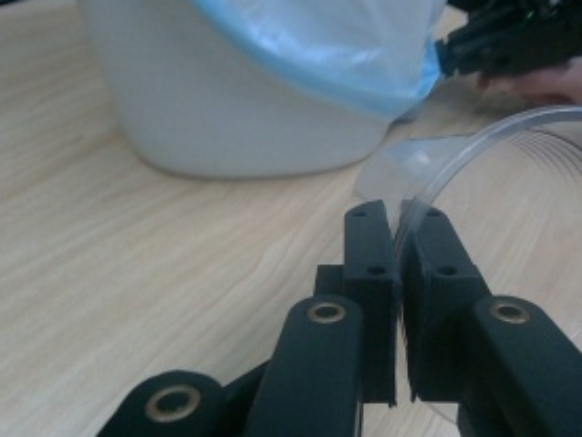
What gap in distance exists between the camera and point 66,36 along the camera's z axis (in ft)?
1.31

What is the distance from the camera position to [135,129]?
0.28 m

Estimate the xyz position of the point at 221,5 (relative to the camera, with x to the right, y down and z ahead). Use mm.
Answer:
(-26, -83, 183)

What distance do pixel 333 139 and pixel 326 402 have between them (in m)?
0.24

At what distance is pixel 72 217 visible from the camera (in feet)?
0.90

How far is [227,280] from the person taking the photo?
0.25 metres

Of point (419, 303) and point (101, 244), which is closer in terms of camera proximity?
point (419, 303)

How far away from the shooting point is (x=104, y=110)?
0.34m

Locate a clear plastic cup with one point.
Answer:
(576,234)

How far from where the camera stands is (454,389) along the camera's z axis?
0.08m

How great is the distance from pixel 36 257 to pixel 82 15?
0.12 m

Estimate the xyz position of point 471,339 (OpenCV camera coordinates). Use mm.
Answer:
(29, 20, 71)

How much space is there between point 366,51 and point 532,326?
18.7 cm

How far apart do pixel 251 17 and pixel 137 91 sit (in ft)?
0.30

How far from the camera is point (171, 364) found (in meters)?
0.22

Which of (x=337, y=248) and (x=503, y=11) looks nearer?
(x=337, y=248)

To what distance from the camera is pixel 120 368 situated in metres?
0.22
